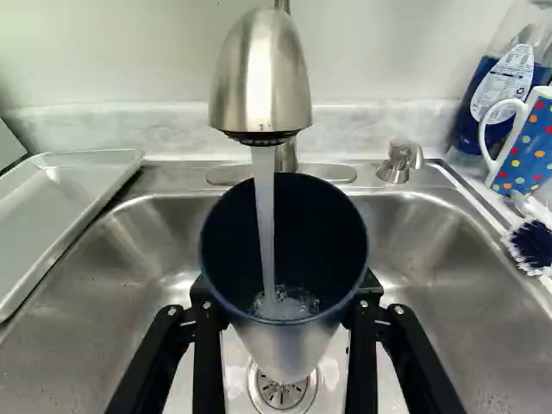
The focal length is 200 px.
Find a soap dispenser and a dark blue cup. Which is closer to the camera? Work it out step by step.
Soap dispenser: at (398, 161), depth ≈ 30.5 cm
Dark blue cup: at (284, 341), depth ≈ 9.1 cm
Comparison: 9.1 < 30.5
Answer: dark blue cup
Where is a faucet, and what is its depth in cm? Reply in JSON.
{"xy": [264, 72], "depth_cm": 8.7}
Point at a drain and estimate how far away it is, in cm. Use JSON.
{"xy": [282, 394], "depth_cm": 30.0}
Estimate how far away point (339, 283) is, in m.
0.145
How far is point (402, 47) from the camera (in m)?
0.300
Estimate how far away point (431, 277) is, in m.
0.307
